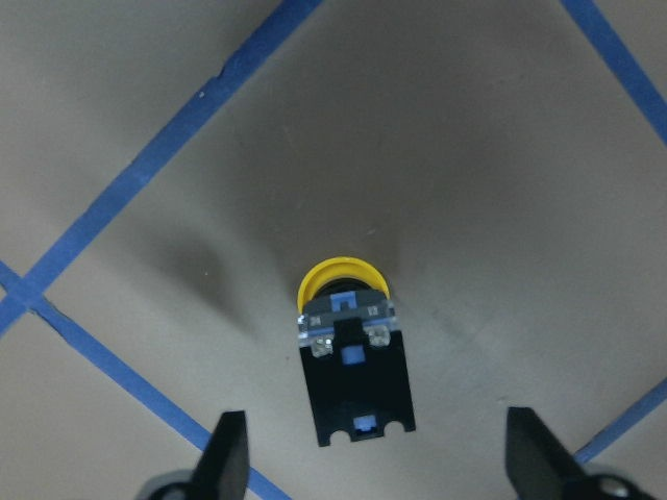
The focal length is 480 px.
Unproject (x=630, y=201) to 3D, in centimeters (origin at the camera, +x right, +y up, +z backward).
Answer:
(12.4, 2.0, -20.4)

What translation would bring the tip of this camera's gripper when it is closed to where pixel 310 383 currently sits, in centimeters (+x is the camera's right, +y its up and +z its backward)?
(-2.2, 1.2, -0.8)

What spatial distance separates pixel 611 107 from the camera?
194mm

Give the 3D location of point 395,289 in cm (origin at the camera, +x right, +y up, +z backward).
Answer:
(2.5, -1.7, -20.9)

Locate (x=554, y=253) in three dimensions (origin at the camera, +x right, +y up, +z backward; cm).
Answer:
(9.3, -0.2, -20.8)

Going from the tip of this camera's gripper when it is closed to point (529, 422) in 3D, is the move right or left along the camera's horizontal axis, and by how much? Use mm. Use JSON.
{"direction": "right", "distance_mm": 42}

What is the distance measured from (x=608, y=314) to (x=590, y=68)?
0.349ft

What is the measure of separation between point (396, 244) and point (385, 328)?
0.047m

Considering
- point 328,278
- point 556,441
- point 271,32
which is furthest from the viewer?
point 328,278

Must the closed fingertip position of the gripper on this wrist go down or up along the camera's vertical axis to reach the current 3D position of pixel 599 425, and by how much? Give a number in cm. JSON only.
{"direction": "down", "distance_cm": 2.6}

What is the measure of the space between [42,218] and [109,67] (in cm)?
6.7

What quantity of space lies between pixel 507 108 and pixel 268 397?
0.161m

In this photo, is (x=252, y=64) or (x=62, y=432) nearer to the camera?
(x=252, y=64)

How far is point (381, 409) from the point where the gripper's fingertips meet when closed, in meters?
0.010

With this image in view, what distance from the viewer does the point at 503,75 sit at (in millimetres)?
189

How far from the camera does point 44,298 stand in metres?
0.204

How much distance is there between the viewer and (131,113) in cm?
18.7

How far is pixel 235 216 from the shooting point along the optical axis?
19.8cm

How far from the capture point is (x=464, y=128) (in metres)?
0.193

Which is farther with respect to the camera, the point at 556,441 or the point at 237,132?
the point at 237,132

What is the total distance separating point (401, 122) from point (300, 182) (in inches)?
1.85

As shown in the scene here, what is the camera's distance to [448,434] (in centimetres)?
22.9

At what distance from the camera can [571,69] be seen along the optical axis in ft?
0.621

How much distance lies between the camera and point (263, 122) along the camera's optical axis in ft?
0.621

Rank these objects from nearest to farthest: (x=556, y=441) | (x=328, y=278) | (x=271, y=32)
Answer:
(x=556, y=441) < (x=271, y=32) < (x=328, y=278)

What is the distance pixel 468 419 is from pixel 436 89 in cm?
15.0
